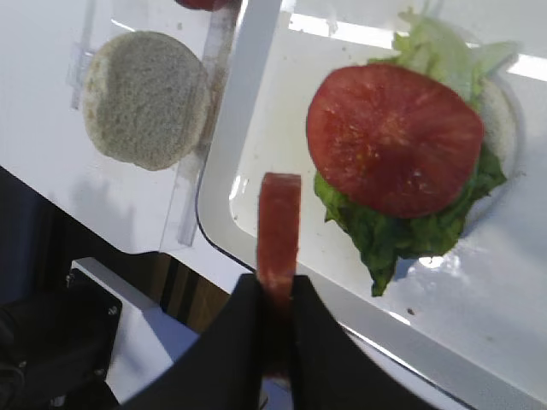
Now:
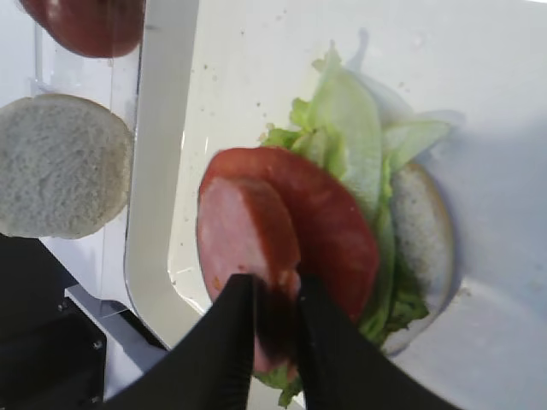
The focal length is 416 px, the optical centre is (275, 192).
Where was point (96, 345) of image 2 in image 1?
[111, 310]
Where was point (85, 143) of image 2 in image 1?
[175, 81]
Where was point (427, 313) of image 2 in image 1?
[505, 179]
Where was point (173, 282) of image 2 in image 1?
[234, 217]
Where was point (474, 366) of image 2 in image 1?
[527, 228]
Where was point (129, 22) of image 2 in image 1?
out of view
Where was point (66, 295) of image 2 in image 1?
[73, 266]
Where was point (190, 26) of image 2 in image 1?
out of view
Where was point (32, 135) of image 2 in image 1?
[140, 65]
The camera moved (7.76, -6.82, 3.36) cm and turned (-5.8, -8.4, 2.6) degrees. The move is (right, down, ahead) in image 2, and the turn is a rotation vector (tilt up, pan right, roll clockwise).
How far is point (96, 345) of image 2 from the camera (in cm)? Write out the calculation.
Match in image 1: (111, 310)
Lens distortion: small
With the camera's turn undone = (111, 310) rotated by (5.8, 8.4, -2.6) degrees = (185, 267)
Parallax in x = 185 - 96 = 89 px
Pixels from centre = 185 - 275 = -90 px
Depth = (focal length × move right - pixels from centre × move ahead) / parallax = (416 × 7.76 - (-90) × 3.36) / 89 = (3228.16 - (-302.4)) / 89 = 3530.56 / 89 = 39.7 cm
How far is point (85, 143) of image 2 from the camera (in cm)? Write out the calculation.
Match in image 1: (175, 81)
Lens distortion: small
With the camera's turn undone = (175, 81) rotated by (5.8, 8.4, -2.6) degrees = (230, 41)
Parallax in x = 230 - 85 = 145 px
Pixels from centre = 230 - 275 = -45 px
Depth = (focal length × move right - pixels from centre × move ahead) / parallax = (416 × 7.76 - (-45) × 3.36) / 145 = (3228.16 - (-151.2)) / 145 = 3379.36 / 145 = 23.3 cm
